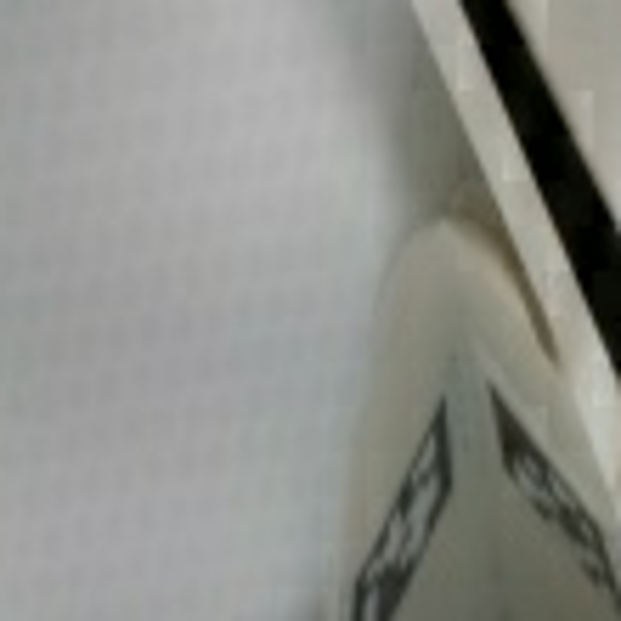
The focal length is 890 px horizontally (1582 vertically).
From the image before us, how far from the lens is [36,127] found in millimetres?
189

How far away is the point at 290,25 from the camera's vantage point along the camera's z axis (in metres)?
0.182

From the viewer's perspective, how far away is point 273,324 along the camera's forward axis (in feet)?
0.625

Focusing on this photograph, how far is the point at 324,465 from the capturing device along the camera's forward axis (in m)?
0.194

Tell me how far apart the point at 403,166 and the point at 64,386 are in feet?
0.250

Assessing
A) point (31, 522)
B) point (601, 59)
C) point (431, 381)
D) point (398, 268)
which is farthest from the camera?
point (31, 522)

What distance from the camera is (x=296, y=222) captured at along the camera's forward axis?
7.37 inches

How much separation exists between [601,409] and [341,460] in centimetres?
6.0

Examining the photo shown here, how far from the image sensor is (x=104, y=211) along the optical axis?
0.190m

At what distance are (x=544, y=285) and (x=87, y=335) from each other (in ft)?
0.316

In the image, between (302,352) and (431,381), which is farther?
(302,352)

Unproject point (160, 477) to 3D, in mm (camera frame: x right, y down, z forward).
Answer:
(-32, 20, 197)

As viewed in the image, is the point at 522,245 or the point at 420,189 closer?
the point at 522,245

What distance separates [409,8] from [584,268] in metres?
0.047

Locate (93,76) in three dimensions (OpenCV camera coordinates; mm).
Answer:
(-43, -26, 187)

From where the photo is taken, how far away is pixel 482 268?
0.476 ft

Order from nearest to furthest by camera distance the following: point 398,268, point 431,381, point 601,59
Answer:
point 431,381
point 601,59
point 398,268

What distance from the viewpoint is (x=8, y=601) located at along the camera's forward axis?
20.4 centimetres

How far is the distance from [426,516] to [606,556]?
0.95 inches

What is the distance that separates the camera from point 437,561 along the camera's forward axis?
8.6 centimetres

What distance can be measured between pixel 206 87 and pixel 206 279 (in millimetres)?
22

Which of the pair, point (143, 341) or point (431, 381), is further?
point (143, 341)

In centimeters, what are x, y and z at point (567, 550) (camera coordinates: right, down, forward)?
(2.7, 1.4, 9.0)
